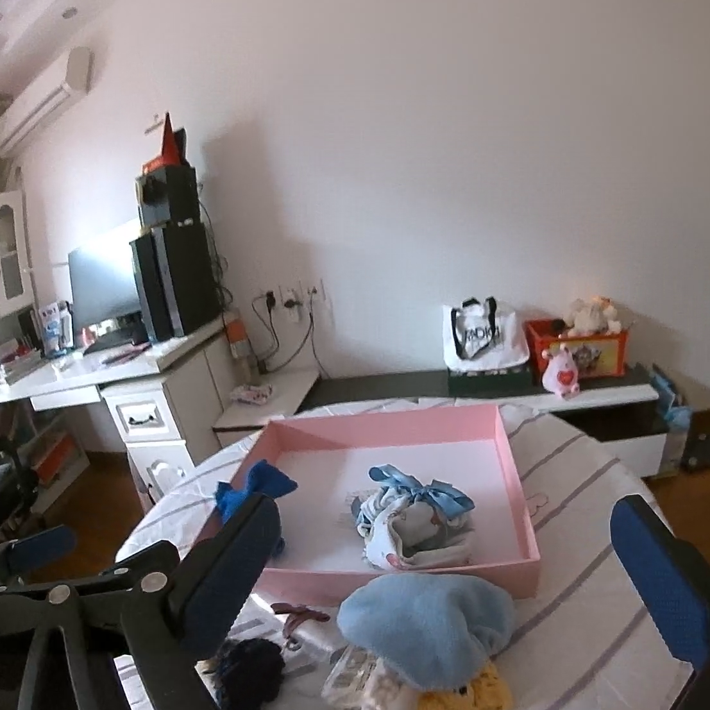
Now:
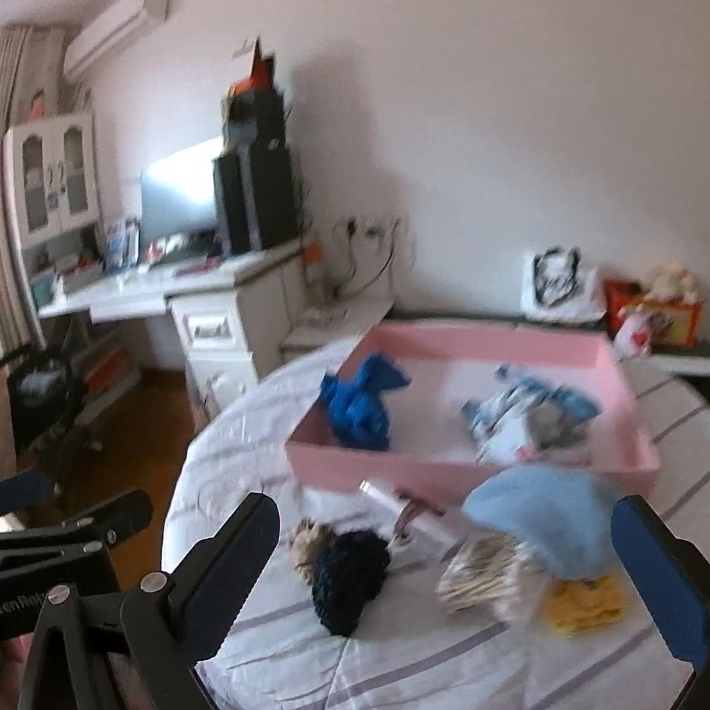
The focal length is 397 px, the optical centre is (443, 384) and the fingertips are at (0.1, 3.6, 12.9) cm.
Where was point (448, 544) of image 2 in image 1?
[330, 650]
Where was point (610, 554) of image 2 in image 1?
[473, 662]
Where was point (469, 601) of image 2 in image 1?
[349, 705]
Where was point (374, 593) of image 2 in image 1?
[272, 695]
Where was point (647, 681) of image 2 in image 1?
out of view
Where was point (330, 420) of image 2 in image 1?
[224, 531]
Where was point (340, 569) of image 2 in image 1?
[233, 678]
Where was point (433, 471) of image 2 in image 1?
[312, 579]
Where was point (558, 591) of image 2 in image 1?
[423, 698]
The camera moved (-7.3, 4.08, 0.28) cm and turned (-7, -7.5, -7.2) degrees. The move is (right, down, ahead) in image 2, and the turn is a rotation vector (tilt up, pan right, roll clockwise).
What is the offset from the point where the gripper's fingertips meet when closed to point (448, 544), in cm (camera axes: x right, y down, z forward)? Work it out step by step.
Same point in image 1: (330, 650)
Lens distortion: too large to triangulate
Depth by eye ≈ 25.6 cm
Right of the camera ≈ 0.4 cm
Down from the camera ≈ 10.9 cm
From the fingertips = (right, down, depth) - fingertips = (0.4, 10.9, 25.6) - (0.1, 3.6, 12.9) = (0.3, 7.3, 12.7) cm
Would closing now pinch that exact spot? no
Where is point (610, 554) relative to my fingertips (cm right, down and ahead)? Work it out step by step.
Same point in image 1: (473, 662)
Lens distortion: too large to triangulate
Depth by eye ≈ 20.1 cm
Right of the camera ≈ 9.8 cm
Down from the camera ≈ 9.9 cm
From the fingertips = (right, down, depth) - fingertips = (9.8, 9.9, 20.1) - (0.1, 3.6, 12.9) = (9.7, 6.3, 7.2) cm
Would closing now pinch that exact spot? no
